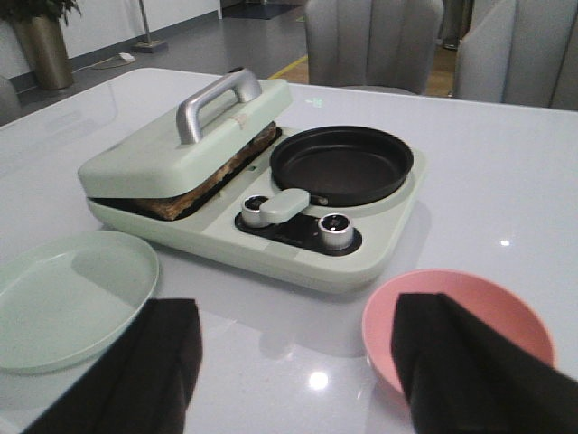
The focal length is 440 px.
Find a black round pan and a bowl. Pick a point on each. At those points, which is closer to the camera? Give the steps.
Black round pan: at (348, 166), depth ≈ 53.9 cm
Bowl: at (490, 302), depth ≈ 36.7 cm
Comparison: 36.7 < 53.9
Closer: bowl
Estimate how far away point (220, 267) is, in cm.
48.9
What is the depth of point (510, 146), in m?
0.68
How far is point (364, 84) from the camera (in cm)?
180.5
